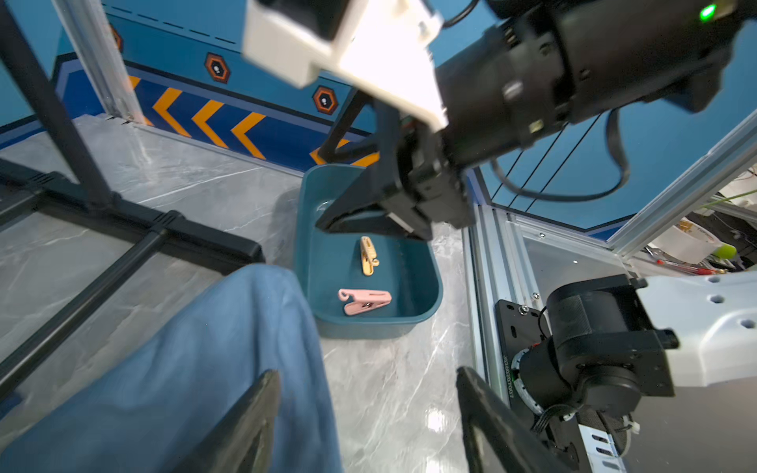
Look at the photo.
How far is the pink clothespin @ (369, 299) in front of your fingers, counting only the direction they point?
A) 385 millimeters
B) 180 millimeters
B
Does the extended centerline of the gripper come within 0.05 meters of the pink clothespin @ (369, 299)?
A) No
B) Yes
A
